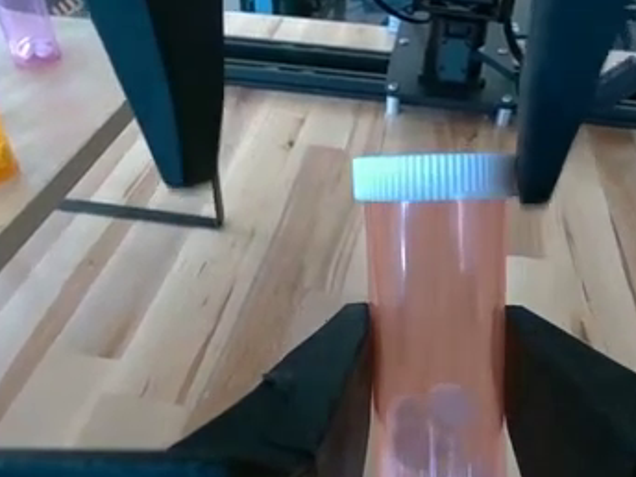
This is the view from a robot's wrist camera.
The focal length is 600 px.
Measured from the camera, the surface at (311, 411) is 67 millimetres away.
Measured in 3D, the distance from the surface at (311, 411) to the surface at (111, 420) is 300 millimetres.
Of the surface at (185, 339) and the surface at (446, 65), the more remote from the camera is the surface at (446, 65).
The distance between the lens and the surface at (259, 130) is 549 millimetres.
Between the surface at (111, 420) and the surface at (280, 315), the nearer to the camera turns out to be the surface at (111, 420).
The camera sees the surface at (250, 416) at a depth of 67 millimetres.
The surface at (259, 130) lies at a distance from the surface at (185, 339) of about 237 millimetres.
